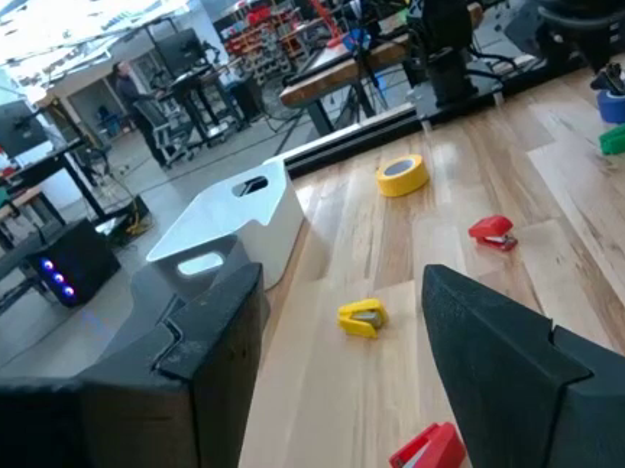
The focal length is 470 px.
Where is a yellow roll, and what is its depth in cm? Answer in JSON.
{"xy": [400, 174], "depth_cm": 57.0}
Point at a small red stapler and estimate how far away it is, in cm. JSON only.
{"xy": [489, 230], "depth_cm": 40.1}
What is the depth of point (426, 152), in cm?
65.4
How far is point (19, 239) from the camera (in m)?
3.54
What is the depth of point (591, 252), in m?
0.34
